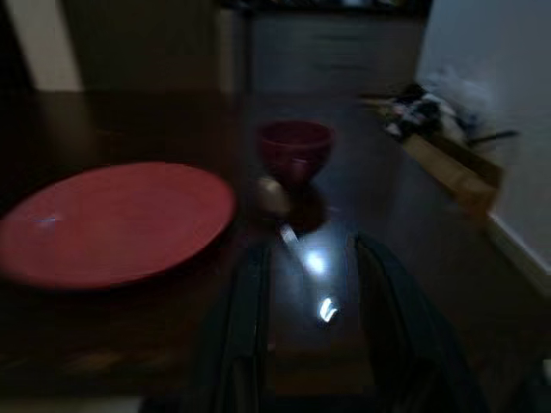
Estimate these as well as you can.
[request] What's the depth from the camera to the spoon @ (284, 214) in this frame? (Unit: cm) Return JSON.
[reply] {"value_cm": 35.5}
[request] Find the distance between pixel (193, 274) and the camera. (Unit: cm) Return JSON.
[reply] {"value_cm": 27.4}
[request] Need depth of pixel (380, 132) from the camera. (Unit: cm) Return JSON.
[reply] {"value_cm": 60.1}
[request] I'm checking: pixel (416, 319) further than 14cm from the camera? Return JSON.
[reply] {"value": false}
